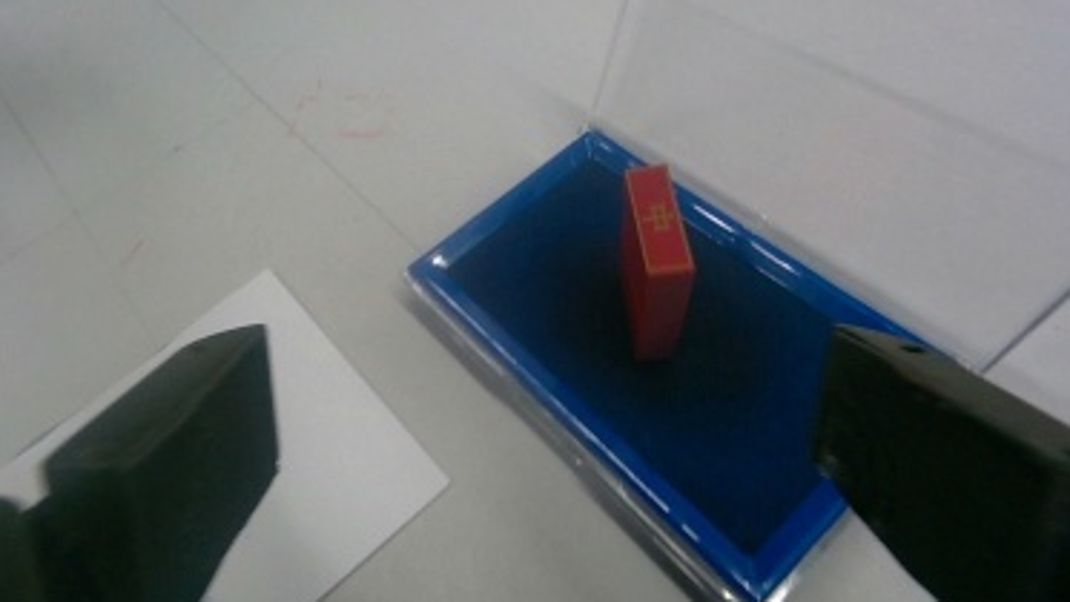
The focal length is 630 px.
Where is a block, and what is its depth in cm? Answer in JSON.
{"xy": [655, 262], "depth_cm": 13.8}
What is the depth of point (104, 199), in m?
0.262
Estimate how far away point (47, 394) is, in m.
0.215
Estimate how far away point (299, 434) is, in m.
0.192
